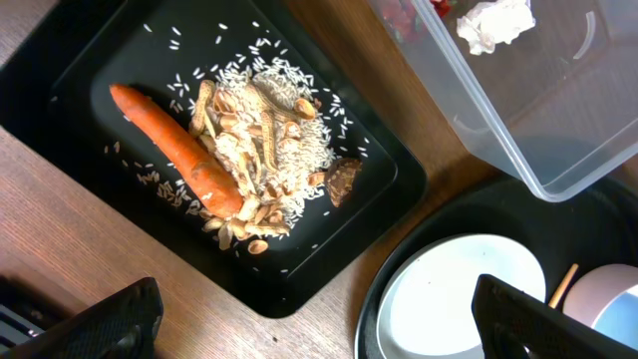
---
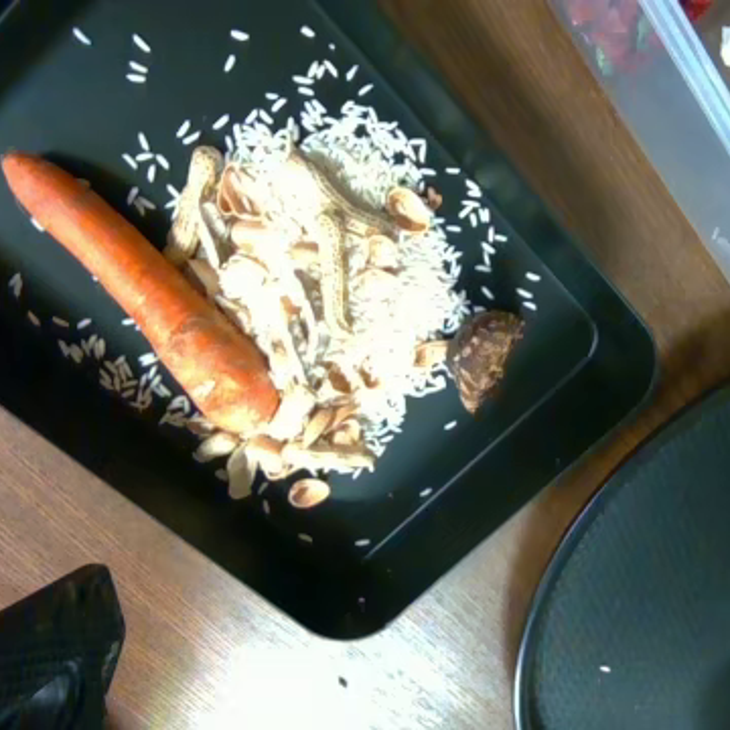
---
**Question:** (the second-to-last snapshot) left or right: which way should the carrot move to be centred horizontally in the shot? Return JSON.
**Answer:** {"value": "right"}

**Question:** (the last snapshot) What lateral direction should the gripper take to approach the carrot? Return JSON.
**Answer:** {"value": "left"}

